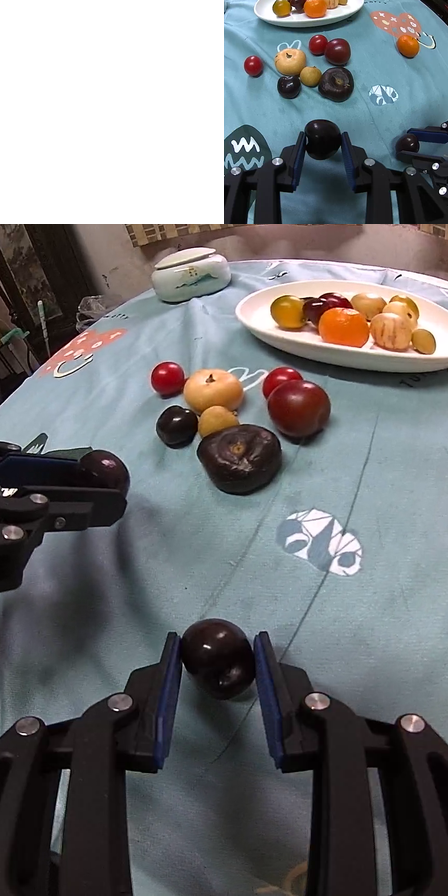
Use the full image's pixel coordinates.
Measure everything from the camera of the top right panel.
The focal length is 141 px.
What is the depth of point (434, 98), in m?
0.184
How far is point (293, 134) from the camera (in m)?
0.163
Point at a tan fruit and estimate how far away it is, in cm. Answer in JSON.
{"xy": [290, 61], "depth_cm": 18.0}
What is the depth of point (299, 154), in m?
0.088
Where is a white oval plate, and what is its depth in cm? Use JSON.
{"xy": [345, 13], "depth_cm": 21.2}
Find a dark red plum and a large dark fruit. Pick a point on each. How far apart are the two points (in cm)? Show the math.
Dark red plum: at (337, 51), depth ≈ 18.3 cm
Large dark fruit: at (336, 84), depth ≈ 17.1 cm
Gap in the image plane ≈ 4.7 cm
Depth gap = 18.3 − 17.1 = 1.2 cm
Total distance = √(gap in the image plane² + depth gap²) = √(4.7² + 1.2²) = 4.9 cm
